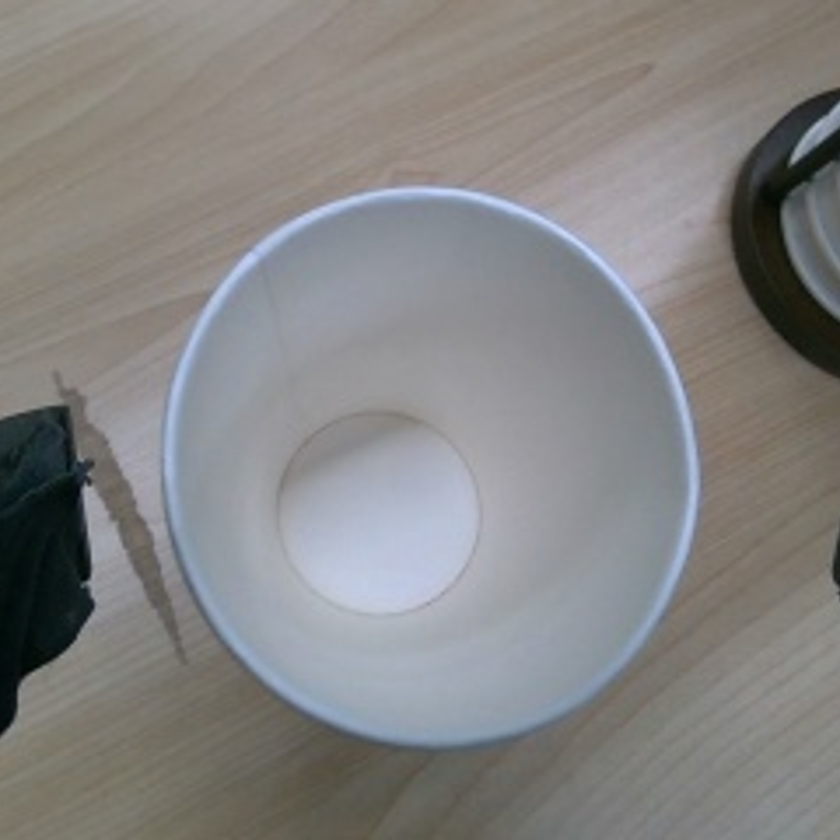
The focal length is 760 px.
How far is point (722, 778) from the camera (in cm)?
21.7
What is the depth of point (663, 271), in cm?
25.3
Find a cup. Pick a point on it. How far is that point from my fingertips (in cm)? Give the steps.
Where the fingertips would meet: at (446, 470), depth: about 11.4 cm
Cup: at (428, 446), depth: about 23.1 cm
Forward = object depth - fingertip depth = 23.1 - 11.4 = 11.7 cm
Right of the fingertips: about 0.5 cm
Down from the fingertips: about 0.0 cm
Distance = sqrt(forward^2 + right^2 + down^2) = sqrt(11.7^2 + 0.5^2 + 0.0^2) = 11.7 cm
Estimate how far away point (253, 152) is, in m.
0.25
